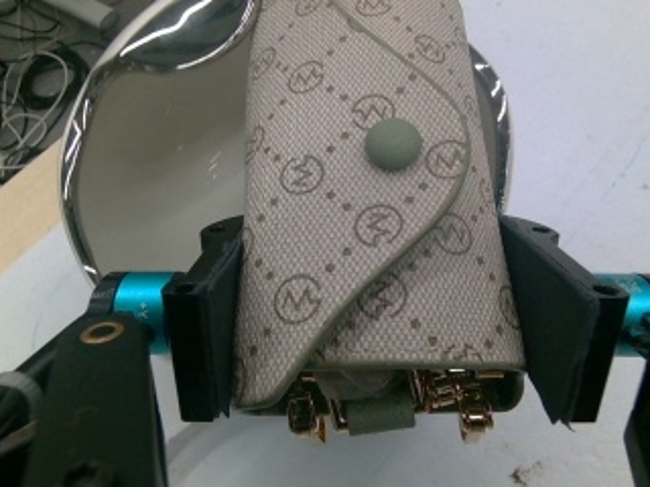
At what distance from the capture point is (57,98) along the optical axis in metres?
1.224

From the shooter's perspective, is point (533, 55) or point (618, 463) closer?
point (618, 463)

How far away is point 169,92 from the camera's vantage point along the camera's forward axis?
0.145 meters

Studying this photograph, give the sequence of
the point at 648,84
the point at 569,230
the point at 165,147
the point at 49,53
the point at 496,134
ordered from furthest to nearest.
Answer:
the point at 49,53 > the point at 648,84 > the point at 569,230 > the point at 165,147 > the point at 496,134

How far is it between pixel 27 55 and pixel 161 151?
1.476m

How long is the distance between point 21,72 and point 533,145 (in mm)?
1485

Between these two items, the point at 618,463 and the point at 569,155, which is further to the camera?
the point at 569,155

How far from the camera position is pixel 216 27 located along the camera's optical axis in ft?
0.395

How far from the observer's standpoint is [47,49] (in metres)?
1.273

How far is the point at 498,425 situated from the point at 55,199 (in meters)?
0.279

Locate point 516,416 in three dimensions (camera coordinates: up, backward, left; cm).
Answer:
(-6.9, -17.2, -7.6)

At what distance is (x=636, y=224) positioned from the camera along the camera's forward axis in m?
0.191

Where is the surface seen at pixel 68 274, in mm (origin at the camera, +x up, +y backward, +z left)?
(-16, -230, 133)

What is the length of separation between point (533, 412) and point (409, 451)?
51mm

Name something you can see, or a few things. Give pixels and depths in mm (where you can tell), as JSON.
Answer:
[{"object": "shiny metal bowl", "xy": [110, 153], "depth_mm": 133}, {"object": "beige monogram-patterned pouch", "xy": [362, 203]}]

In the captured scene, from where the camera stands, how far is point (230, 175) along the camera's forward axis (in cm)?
17.4

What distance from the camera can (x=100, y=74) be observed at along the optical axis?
0.121m

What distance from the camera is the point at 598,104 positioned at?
216mm
